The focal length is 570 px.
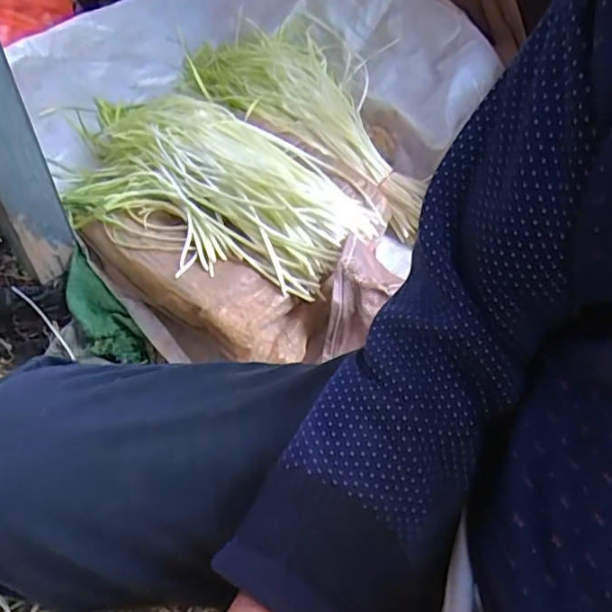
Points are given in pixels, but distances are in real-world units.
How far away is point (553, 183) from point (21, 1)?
1.25 m

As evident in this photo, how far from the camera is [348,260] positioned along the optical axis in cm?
74.9

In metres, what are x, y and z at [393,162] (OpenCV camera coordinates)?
(0.153, -0.252, 1.015)

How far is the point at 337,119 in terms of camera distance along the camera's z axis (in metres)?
0.99

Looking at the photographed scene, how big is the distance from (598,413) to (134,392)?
25.3 cm

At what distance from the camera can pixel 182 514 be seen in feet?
1.06

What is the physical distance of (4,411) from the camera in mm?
314

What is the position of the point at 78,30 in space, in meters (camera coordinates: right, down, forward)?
(-0.491, -0.596, 1.214)

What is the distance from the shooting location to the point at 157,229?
82.8cm

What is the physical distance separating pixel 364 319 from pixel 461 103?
19.15 inches

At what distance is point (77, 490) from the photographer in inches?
11.92

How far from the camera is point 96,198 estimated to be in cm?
86.6

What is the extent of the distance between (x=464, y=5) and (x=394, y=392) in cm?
100.3

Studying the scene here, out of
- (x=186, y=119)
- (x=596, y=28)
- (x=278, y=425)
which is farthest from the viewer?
(x=186, y=119)

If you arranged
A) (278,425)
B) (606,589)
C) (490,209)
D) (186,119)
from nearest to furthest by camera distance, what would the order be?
(606,589) → (490,209) → (278,425) → (186,119)

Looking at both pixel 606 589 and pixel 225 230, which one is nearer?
pixel 606 589

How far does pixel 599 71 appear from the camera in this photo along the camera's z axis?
0.751 feet

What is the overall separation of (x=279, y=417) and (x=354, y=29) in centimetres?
96.9

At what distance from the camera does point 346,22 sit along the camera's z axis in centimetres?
110.5

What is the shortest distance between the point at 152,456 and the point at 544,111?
0.27m

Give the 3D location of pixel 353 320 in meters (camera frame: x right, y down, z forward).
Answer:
(0.062, 0.020, 0.766)

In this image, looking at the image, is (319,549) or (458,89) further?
(458,89)

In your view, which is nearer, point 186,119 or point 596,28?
point 596,28
